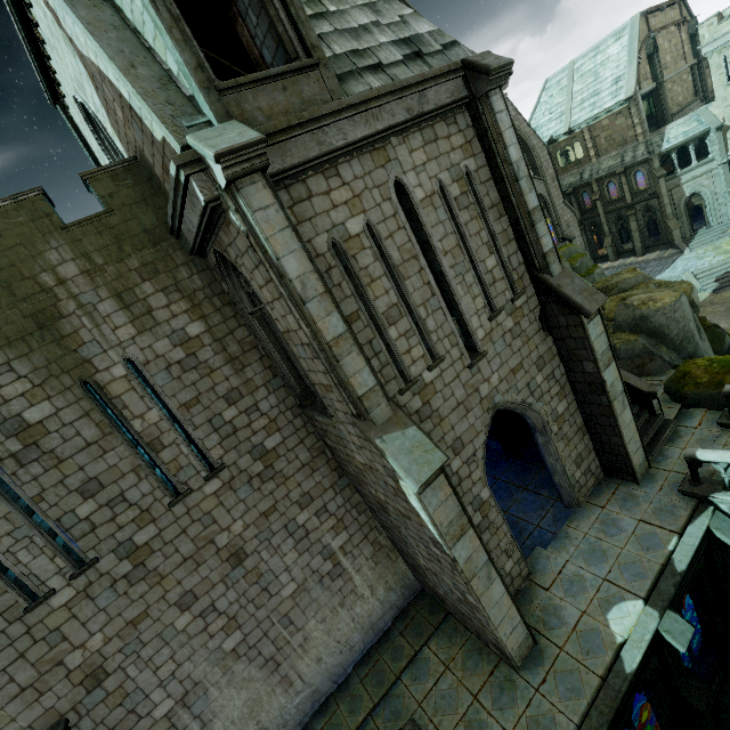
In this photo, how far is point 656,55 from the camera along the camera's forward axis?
3394cm

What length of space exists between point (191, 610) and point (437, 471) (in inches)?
282

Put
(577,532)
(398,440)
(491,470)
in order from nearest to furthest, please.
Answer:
(398,440), (577,532), (491,470)

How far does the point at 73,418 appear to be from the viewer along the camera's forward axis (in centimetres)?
805

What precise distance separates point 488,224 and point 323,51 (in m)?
5.25

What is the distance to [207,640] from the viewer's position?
9133mm

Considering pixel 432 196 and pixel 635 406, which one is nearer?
pixel 432 196

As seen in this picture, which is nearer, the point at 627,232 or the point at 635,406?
the point at 635,406

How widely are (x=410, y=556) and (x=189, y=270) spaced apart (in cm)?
988

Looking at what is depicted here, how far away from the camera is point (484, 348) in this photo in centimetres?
942

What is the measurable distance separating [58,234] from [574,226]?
4160 centimetres

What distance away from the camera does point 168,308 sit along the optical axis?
29.2ft

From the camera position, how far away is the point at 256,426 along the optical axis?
9.99 meters

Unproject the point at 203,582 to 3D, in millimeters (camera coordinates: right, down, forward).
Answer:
(-4070, 5479, 9203)

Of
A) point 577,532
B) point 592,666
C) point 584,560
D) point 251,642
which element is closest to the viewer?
point 592,666

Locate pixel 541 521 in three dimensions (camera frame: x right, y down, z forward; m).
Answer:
(5.75, 5.12, 11.91)

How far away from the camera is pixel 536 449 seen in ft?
46.3

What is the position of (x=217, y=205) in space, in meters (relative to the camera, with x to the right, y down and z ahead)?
(-2.51, -2.70, 6.19)

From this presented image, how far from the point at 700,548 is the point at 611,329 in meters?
11.2

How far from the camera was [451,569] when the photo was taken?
26.8 ft

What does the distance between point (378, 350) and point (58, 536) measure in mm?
8342

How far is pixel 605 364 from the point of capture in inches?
406

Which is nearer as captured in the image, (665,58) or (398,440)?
(398,440)
